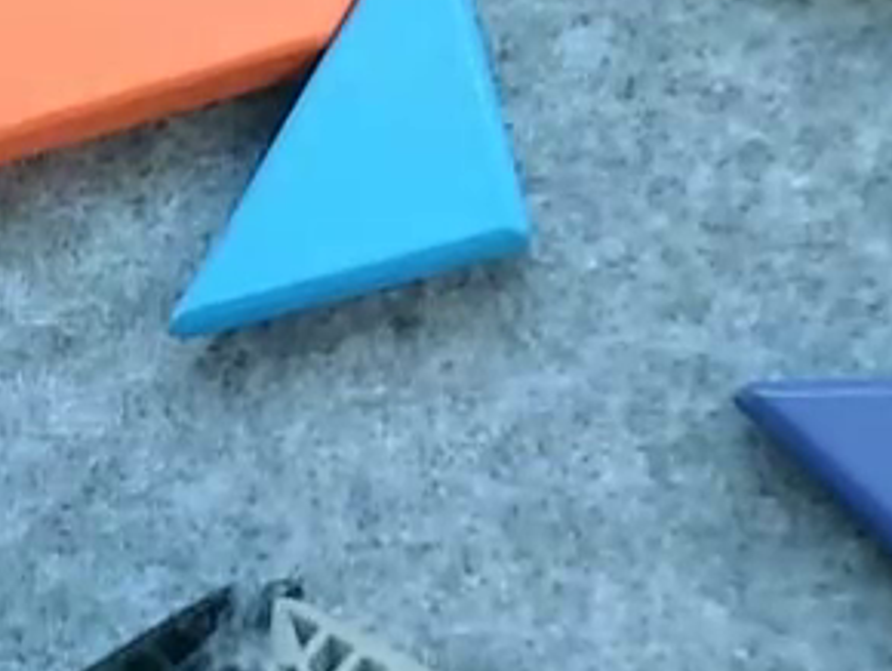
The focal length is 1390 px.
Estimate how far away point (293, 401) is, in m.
0.135
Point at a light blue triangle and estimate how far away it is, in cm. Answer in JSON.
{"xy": [389, 186], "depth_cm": 12.6}
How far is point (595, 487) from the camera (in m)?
0.130
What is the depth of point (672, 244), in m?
0.130
